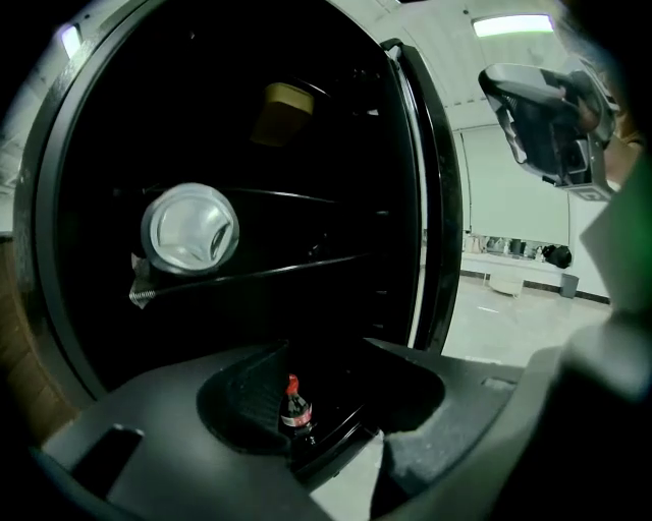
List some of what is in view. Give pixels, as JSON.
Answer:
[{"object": "can", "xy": [191, 227]}, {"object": "soda bottle", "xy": [296, 410]}, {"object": "dark open fridge", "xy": [433, 205]}]

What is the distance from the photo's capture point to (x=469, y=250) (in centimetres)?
212.9
